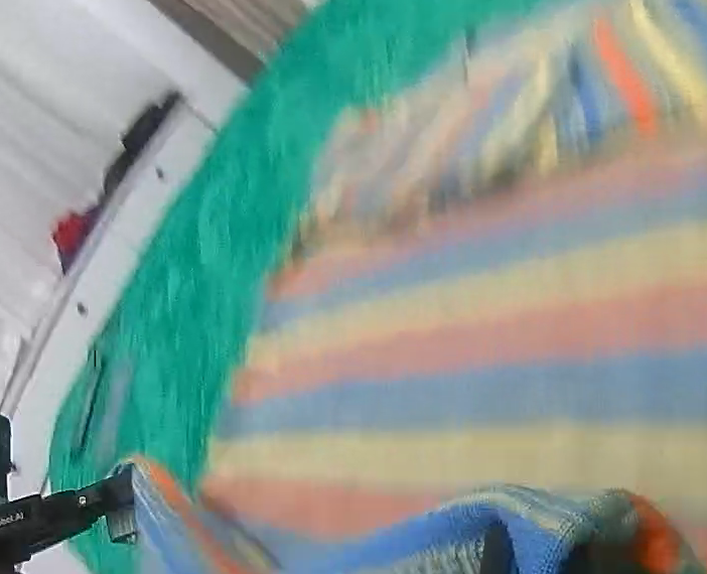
The spot at pixel 583,72 nearer to the lens than the spot at pixel 313,24?
yes
The spot at pixel 263,371 nearer to the lens than the spot at pixel 196,557?
no
The spot at pixel 621,318 nearer to the lens than the spot at pixel 152,348?
yes
How far off is the spot at pixel 533,11 from whoever took this picture in millimeters?
That's 420 mm.
Distance from the spot at pixel 263,371 to the spot at pixel 313,24 in millimeters?
Around 968 mm.
